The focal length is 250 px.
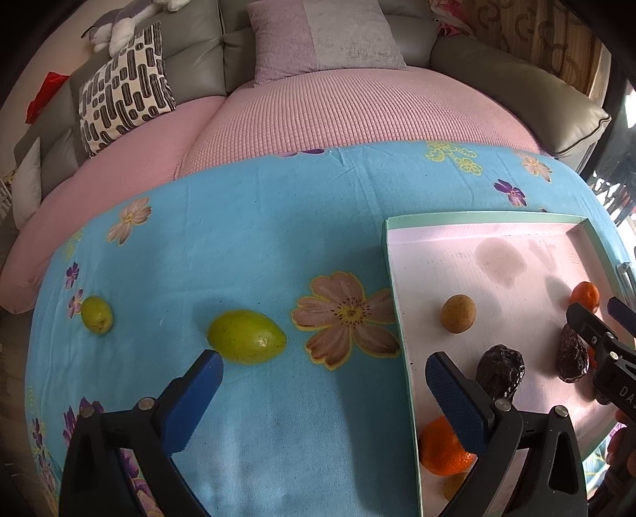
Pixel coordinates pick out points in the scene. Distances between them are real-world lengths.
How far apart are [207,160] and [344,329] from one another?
337 millimetres

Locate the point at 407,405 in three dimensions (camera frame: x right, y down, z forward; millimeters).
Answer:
(56, 82, 138)

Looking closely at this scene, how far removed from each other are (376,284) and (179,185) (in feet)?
0.899

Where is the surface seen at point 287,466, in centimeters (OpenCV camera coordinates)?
(-2.3, 12.2, 12.5)

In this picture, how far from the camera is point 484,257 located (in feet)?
0.589

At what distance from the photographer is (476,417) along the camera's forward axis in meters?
0.060

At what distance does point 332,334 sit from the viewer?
0.554ft

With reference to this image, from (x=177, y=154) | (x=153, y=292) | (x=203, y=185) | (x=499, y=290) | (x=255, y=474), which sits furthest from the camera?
(x=177, y=154)

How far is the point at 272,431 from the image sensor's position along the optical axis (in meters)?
0.138

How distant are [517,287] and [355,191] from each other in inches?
7.07

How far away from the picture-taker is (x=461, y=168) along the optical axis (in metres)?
0.238

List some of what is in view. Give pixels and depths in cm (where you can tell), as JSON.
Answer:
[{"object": "large green fruit", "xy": [247, 337], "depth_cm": 14.3}, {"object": "smaller green fruit", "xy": [96, 314]}, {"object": "blue floral blanket", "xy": [247, 223], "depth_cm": 22.2}, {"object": "shallow tray", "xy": [391, 255]}]

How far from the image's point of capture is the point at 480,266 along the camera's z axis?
17.6cm

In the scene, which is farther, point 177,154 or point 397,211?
point 177,154

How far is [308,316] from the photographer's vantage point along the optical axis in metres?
0.177

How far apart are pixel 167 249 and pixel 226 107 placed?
0.419 m

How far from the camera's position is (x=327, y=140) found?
11.93 inches

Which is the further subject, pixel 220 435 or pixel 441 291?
pixel 441 291
